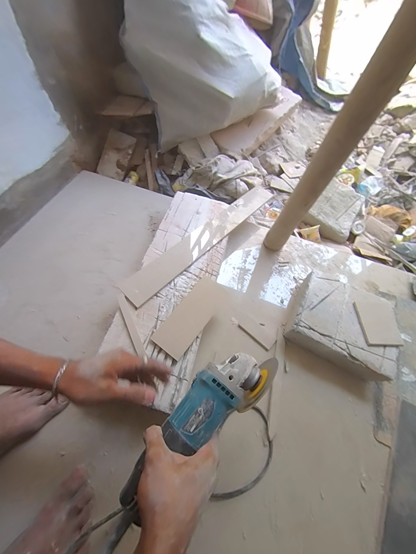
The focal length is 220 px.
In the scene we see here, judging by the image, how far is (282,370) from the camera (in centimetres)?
54.1

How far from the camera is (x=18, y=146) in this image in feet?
2.047

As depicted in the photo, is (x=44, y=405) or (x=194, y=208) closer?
(x=44, y=405)

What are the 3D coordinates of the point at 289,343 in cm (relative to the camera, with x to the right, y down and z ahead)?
(20.8, 17.0, 57.3)

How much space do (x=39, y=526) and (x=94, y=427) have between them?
0.484 ft

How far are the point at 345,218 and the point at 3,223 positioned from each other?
43.02 inches

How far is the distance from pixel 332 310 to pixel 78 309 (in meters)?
0.646

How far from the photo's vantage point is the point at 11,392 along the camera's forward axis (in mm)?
456

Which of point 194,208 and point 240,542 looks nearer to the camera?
point 240,542

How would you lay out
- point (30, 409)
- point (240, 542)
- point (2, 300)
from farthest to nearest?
point (2, 300)
point (30, 409)
point (240, 542)

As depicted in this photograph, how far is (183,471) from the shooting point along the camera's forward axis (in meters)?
0.253

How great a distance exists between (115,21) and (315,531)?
57.71 inches

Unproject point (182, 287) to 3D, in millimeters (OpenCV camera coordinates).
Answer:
(-64, 28, 555)

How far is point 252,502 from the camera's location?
420 millimetres

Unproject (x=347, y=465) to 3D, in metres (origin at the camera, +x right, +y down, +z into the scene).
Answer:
(0.285, 0.387, 0.460)

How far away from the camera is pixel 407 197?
873 millimetres

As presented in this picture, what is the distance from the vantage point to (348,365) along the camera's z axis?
0.516 meters

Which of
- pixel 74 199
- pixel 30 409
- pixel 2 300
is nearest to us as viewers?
pixel 30 409

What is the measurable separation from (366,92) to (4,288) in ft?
2.918

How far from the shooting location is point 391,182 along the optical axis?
94.4 cm

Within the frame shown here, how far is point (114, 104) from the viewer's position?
0.825 m

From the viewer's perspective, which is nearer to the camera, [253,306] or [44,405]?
[44,405]

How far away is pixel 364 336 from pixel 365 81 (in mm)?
484
